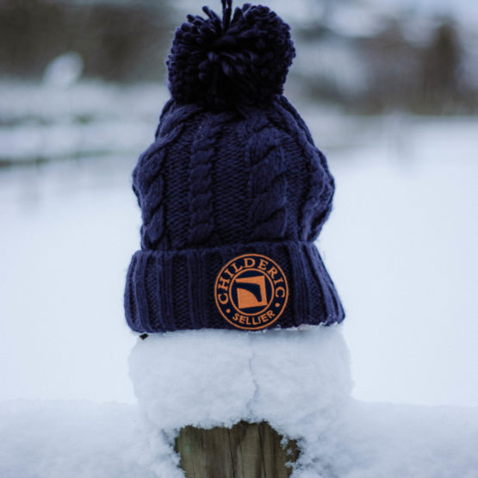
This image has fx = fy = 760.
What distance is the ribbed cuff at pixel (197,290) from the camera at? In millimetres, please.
Roughly 755 millimetres.
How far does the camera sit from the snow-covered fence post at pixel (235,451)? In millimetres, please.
Roughly 770 millimetres.
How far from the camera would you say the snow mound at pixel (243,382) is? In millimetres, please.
Roughly 737 millimetres.
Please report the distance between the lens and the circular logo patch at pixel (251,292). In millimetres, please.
Roughly 740 millimetres.
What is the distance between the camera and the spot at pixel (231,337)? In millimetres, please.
Roughly 751 millimetres.
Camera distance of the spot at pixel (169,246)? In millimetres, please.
Roughly 775 millimetres.
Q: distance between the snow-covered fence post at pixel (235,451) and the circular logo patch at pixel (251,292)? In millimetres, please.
Roughly 166 millimetres.
